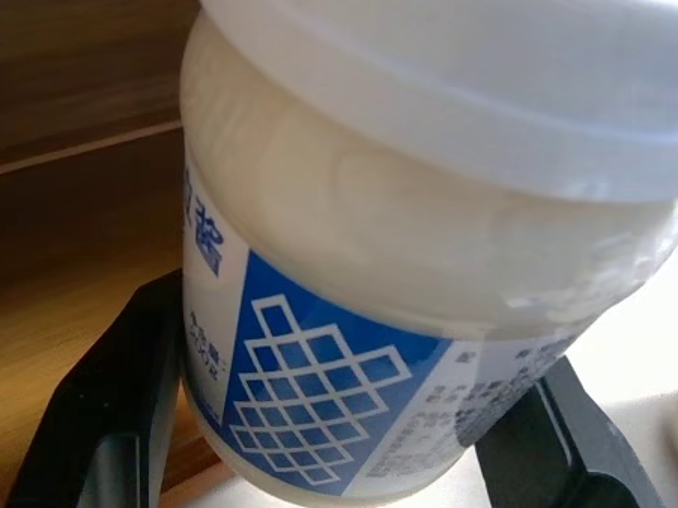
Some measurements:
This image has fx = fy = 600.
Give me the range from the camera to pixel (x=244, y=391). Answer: approx. 7cm
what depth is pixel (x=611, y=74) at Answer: approx. 4cm
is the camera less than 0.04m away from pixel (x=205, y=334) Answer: no
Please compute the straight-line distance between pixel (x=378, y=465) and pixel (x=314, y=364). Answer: approx. 2cm
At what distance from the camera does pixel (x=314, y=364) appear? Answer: approx. 6cm
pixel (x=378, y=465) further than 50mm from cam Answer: yes
